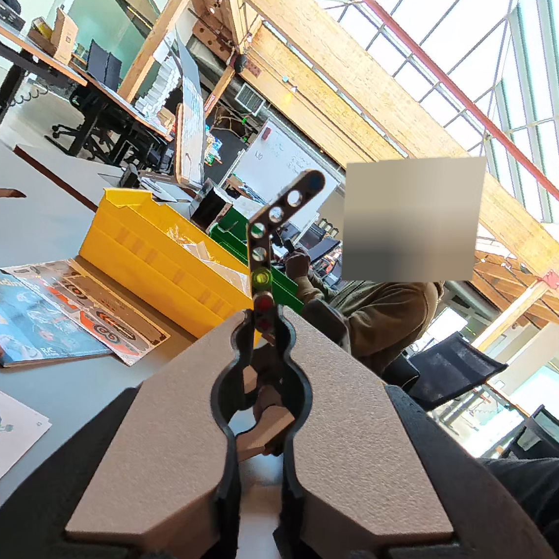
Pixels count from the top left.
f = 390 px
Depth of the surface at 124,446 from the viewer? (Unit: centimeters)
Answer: 7.4cm
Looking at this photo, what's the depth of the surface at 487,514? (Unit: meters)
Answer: 0.062m
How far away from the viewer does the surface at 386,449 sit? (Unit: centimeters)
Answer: 7.5cm
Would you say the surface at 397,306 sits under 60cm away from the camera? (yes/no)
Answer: no
